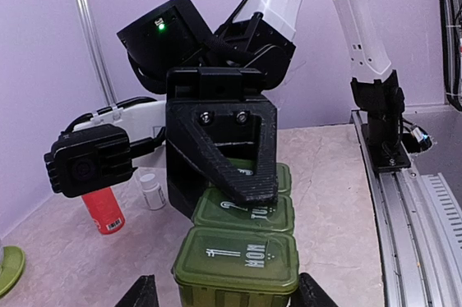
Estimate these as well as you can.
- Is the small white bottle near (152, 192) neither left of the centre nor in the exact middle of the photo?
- No.
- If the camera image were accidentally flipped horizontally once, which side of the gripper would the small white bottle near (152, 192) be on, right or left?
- Right.
